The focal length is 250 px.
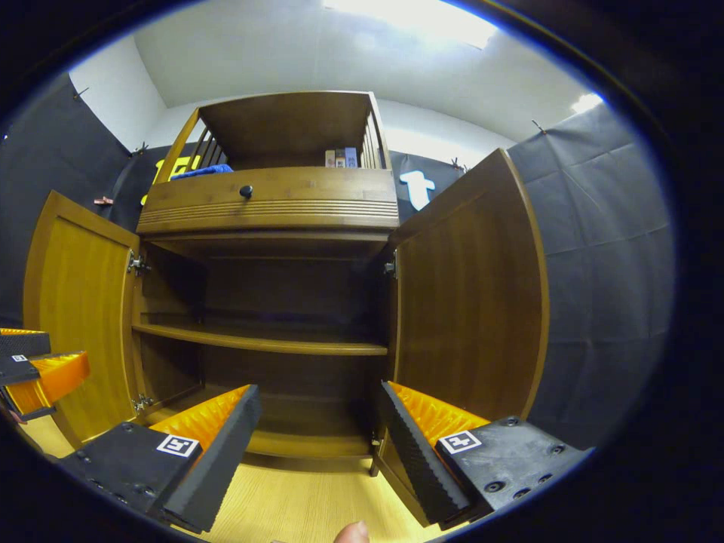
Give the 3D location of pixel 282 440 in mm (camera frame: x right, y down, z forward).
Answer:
(-167, 467, 427)

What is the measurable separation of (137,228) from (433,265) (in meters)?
0.58

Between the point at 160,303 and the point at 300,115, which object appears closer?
the point at 160,303

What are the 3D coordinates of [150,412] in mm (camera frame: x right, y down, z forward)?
(-481, 391, 311)

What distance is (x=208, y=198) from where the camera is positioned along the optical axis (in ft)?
1.31

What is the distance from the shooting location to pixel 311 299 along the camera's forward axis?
727mm

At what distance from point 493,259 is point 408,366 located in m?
0.23

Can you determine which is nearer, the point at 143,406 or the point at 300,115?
the point at 143,406

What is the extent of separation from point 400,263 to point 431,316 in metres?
0.14

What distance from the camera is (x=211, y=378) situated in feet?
2.09

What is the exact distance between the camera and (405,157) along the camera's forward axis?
1.27 meters

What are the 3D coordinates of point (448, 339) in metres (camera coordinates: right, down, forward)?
(0.100, 0.084, 0.251)

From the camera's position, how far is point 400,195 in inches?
46.20

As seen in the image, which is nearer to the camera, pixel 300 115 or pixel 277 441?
pixel 277 441

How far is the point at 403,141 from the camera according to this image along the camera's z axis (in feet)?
4.41

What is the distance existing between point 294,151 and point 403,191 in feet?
1.92

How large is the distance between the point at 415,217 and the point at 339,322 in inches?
19.38

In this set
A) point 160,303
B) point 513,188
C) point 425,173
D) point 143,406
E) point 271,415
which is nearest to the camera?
point 513,188

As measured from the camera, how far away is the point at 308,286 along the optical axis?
73.5cm

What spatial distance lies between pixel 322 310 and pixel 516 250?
632 millimetres

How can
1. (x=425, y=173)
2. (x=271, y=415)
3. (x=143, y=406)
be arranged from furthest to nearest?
(x=425, y=173)
(x=271, y=415)
(x=143, y=406)

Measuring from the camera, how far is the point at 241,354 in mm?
682

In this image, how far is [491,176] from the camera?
183 millimetres
